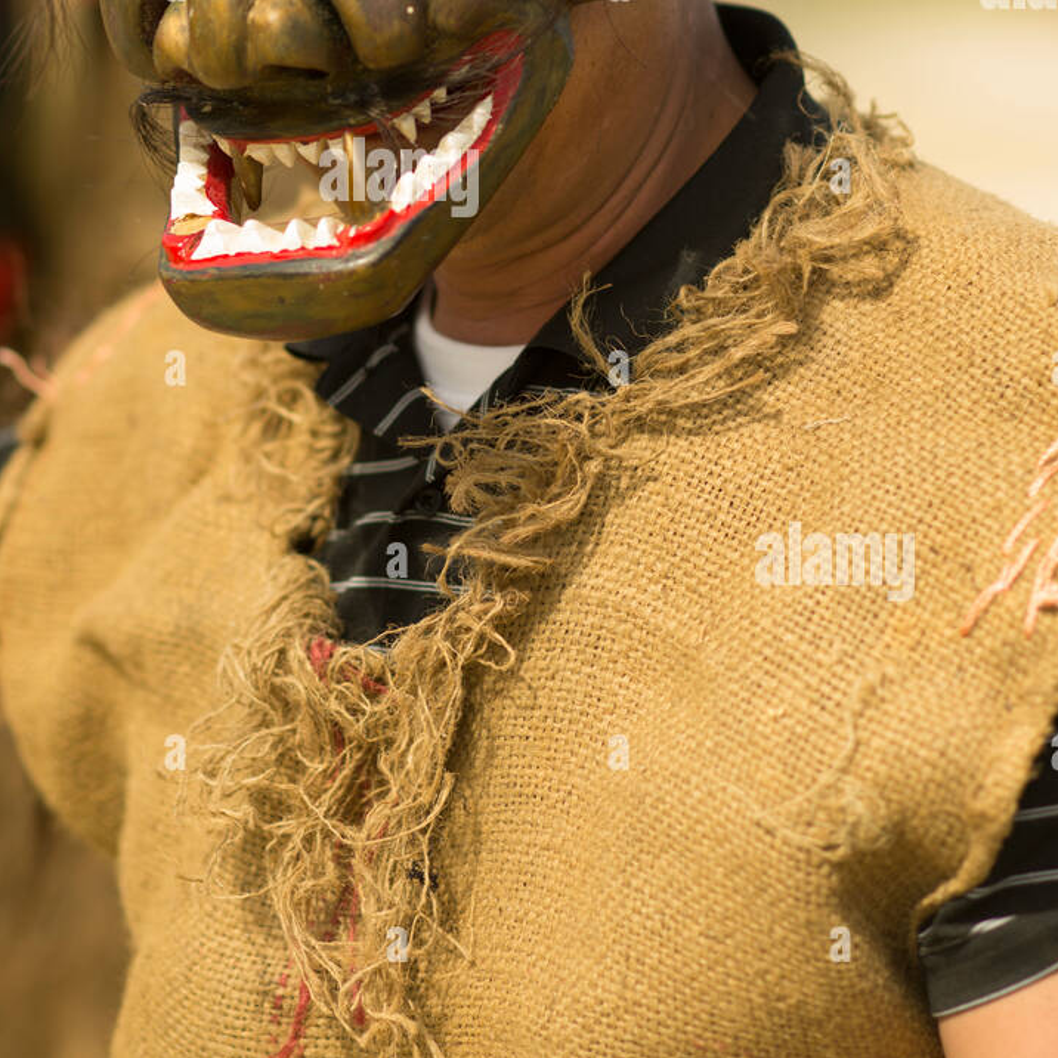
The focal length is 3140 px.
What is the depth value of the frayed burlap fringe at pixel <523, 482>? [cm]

Roughly 96.6 centimeters from the viewpoint.

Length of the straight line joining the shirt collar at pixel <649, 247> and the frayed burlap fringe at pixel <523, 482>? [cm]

~8.4 centimeters

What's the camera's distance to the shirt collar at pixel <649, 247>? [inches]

It's about 38.7 inches away.

